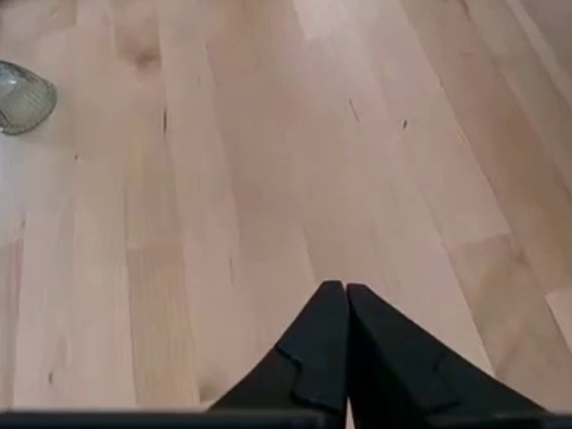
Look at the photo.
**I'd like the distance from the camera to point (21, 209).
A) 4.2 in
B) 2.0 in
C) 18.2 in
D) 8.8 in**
C

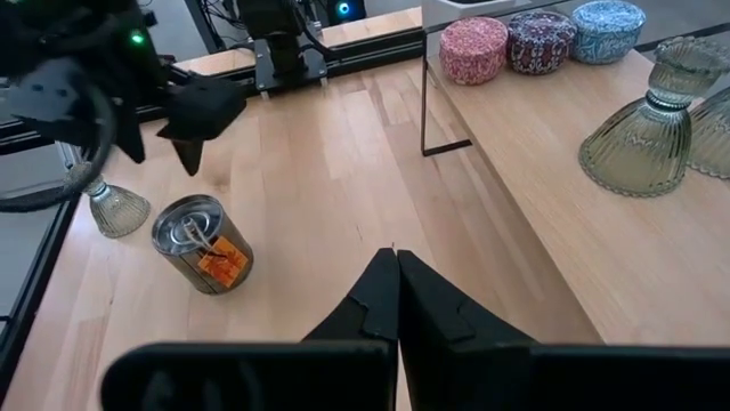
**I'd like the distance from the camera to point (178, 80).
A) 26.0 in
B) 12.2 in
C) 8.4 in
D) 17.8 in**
B

